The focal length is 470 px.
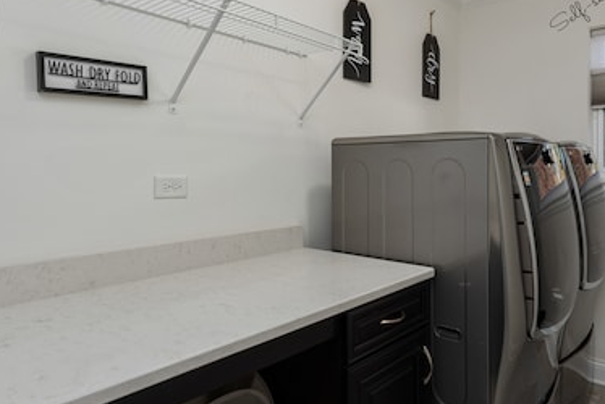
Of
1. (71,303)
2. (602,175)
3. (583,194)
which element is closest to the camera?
(71,303)

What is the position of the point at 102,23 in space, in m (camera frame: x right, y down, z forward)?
(-0.62, -0.57, 1.47)

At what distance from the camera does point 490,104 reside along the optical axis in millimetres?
3100

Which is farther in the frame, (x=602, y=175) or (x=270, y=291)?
(x=602, y=175)

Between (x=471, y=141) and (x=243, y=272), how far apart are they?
91 centimetres

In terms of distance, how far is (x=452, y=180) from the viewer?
161cm

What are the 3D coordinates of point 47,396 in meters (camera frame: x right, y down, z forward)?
(-0.42, 0.32, 0.83)

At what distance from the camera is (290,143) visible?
2.10 m

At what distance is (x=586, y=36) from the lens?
265 centimetres

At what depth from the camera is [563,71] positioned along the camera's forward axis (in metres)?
2.75

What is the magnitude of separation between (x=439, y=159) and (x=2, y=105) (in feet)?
4.43

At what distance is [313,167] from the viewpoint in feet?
7.22

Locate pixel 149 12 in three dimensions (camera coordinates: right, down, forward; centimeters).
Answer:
(-50, -63, 154)

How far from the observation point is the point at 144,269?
1593mm

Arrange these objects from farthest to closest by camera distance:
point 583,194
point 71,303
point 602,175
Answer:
point 602,175, point 583,194, point 71,303

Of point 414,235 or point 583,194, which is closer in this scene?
point 414,235

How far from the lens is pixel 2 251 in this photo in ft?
4.35

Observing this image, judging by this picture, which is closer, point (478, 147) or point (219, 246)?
point (478, 147)

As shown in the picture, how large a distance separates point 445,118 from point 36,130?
250 centimetres

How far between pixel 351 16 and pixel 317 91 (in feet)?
1.62

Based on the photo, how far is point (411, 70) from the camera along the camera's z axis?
277 centimetres

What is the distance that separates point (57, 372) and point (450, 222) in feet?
4.05

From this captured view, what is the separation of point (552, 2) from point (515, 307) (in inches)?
86.9
